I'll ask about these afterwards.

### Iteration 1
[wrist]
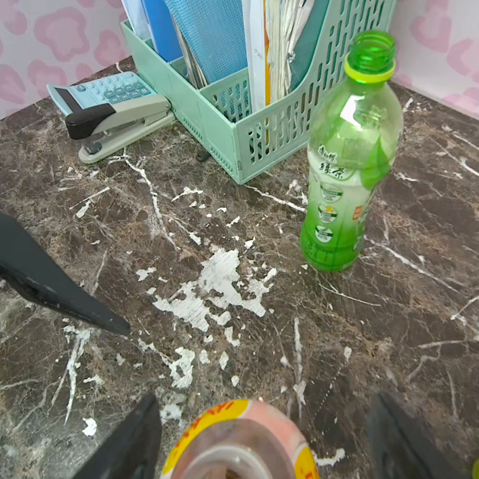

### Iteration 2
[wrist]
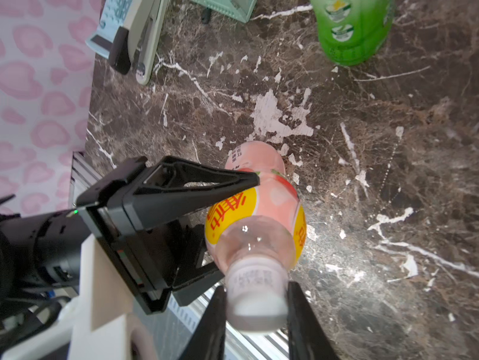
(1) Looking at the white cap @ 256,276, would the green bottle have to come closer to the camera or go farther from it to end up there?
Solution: closer
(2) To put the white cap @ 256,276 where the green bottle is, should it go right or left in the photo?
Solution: right
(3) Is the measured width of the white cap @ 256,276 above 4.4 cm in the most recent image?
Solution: No.
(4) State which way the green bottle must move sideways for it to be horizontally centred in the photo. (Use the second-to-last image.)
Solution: left
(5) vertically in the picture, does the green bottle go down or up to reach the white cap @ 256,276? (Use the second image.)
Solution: down
